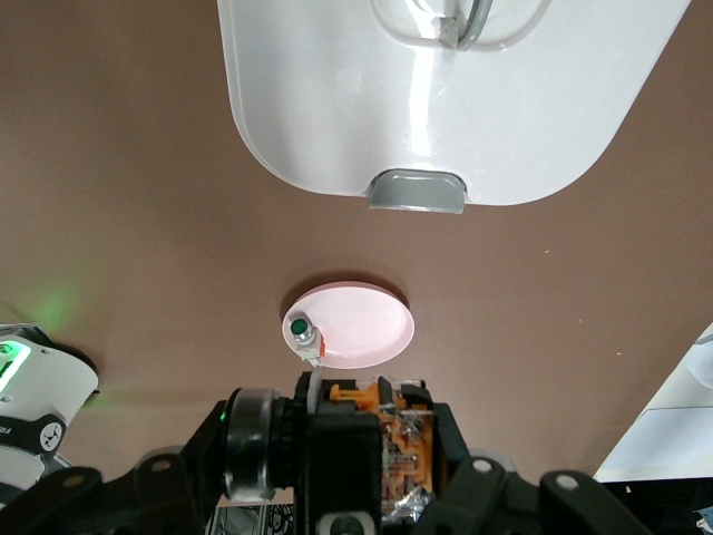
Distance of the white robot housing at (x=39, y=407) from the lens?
58.4 centimetres
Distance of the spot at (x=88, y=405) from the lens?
74.4 centimetres
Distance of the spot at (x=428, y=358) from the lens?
67.2 centimetres
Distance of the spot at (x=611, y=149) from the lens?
43.3 centimetres
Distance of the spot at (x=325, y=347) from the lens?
62.5 centimetres
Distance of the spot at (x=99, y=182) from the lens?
44.4 centimetres
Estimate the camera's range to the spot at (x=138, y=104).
38.9 centimetres
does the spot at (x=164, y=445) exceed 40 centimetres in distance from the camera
yes
